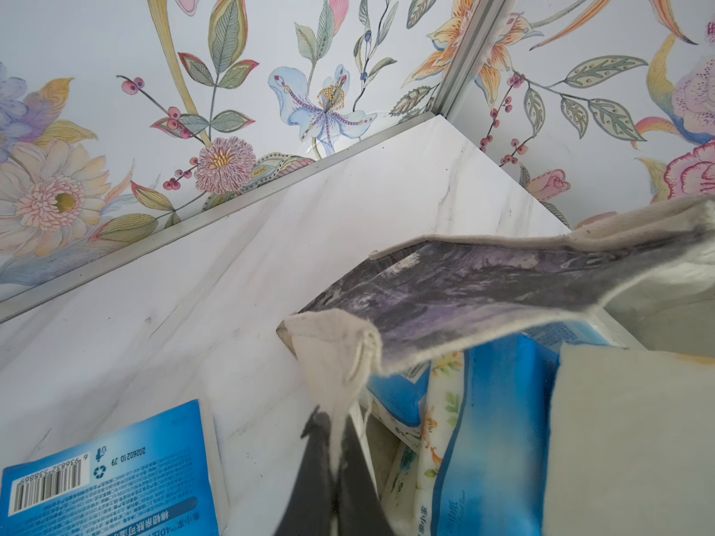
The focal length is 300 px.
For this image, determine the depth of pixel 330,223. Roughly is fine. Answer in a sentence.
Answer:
Pixel 330,223 sits 0.43 m from the camera.
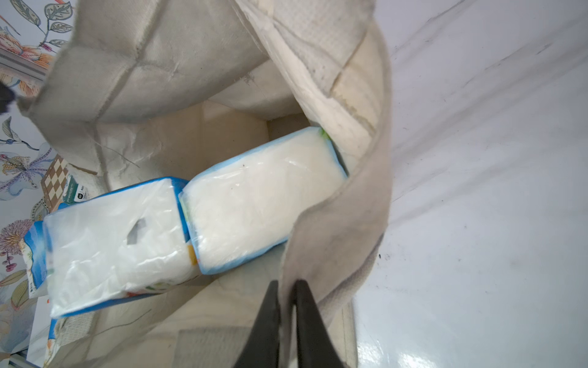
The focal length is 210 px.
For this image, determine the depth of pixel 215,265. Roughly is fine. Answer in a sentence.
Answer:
Pixel 215,265 sits 0.12 m from the camera.
